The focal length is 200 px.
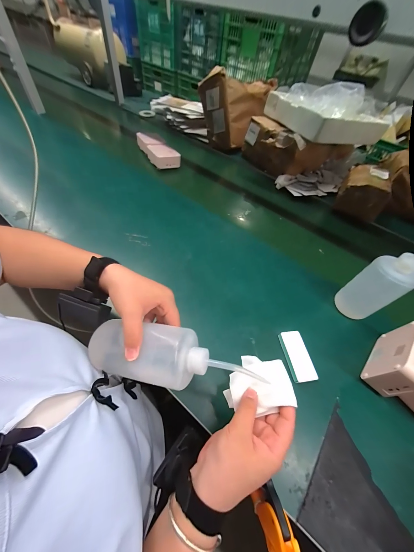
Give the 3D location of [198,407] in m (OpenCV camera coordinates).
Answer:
(-0.014, 0.221, 0.339)

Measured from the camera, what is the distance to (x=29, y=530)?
140mm

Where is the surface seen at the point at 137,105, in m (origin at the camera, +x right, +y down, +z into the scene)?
(-0.418, -1.029, 1.218)

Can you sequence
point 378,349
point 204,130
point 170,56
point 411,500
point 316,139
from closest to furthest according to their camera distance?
point 411,500, point 378,349, point 316,139, point 204,130, point 170,56

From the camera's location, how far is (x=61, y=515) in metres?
0.156

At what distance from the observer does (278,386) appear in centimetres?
27.6

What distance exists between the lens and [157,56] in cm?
163.7

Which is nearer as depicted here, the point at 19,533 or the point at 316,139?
the point at 19,533

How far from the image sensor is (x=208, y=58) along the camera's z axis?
1.437 meters

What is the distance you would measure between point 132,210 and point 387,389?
1.111 meters

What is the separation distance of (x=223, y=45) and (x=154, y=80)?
0.756 metres

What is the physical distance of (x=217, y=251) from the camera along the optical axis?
0.558m

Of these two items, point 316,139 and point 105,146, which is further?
point 105,146

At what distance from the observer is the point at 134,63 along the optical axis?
179.8cm

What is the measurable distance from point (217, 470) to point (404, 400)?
0.357 m

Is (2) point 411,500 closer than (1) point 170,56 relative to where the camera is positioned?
Yes

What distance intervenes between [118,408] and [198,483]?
0.424ft

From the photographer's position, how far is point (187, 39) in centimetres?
143.6

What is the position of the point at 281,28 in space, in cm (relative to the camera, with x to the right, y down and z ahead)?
(40.2, -133.7, 108.7)

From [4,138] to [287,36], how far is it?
180.2cm

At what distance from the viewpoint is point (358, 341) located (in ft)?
1.418

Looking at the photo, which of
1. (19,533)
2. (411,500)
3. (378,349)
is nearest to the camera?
(19,533)

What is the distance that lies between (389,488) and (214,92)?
121.3 centimetres
